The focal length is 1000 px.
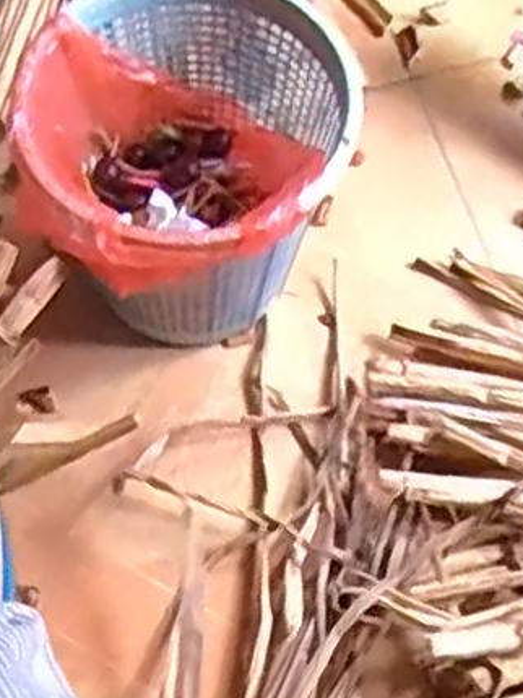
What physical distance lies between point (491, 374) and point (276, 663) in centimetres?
29.8

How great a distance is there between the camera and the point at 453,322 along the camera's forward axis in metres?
0.903

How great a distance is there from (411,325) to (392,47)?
30.4cm

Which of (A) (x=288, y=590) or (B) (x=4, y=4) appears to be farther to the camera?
(B) (x=4, y=4)

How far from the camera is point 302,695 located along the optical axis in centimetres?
70.9

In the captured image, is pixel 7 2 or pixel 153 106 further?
pixel 7 2

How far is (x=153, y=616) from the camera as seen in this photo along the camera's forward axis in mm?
778

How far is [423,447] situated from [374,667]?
0.180 m

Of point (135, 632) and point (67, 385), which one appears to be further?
point (67, 385)

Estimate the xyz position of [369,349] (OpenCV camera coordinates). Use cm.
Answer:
(9.4, 0.2, 88.9)

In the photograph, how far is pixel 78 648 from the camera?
0.784m

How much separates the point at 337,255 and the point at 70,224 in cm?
30.9

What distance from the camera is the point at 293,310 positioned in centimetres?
90.3

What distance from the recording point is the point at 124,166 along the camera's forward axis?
2.805ft

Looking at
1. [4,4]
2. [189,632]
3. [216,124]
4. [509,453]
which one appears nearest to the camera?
[189,632]

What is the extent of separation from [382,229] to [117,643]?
441 millimetres

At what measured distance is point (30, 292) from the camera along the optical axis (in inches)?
26.94

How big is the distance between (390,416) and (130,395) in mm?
223

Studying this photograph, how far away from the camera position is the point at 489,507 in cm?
74.2

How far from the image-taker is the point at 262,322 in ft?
2.948

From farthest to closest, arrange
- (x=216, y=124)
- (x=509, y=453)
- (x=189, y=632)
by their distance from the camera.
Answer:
(x=216, y=124), (x=509, y=453), (x=189, y=632)

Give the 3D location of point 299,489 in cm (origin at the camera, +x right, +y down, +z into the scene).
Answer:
(3.2, 11.6, 82.4)

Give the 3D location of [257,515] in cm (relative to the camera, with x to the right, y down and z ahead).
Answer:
(-0.3, 13.7, 81.3)
